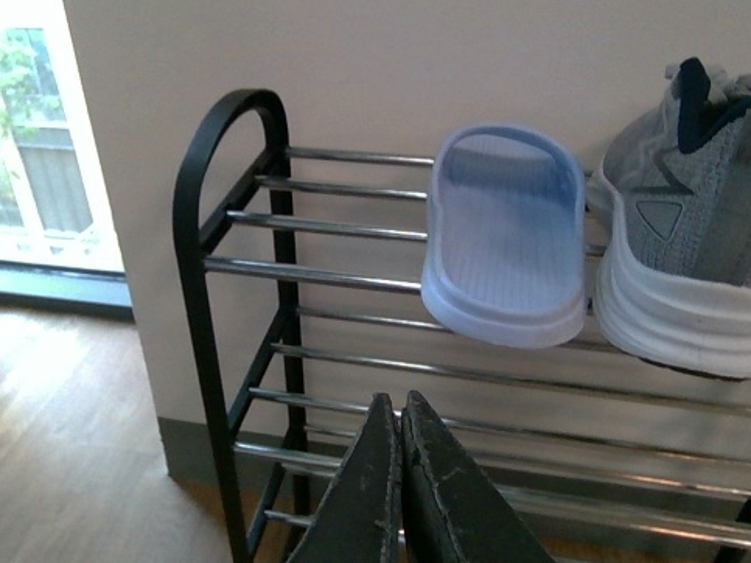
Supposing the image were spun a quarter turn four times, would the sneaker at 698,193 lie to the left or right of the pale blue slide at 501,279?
right
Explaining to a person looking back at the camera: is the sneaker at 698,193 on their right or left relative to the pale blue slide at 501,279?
left
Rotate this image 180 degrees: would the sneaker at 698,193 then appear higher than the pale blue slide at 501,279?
no
